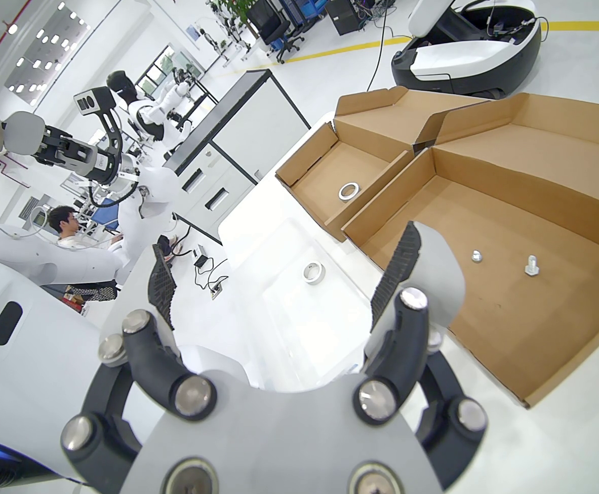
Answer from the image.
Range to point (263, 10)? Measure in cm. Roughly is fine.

I'd say 337 centimetres.

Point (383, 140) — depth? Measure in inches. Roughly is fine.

Its depth is about 20 inches.

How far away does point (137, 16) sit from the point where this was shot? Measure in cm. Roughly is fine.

418 centimetres.

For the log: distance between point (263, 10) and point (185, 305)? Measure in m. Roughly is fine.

Somewhere around 4.38 metres.

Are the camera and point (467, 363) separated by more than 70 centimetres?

No

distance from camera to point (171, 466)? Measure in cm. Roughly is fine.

5 centimetres.

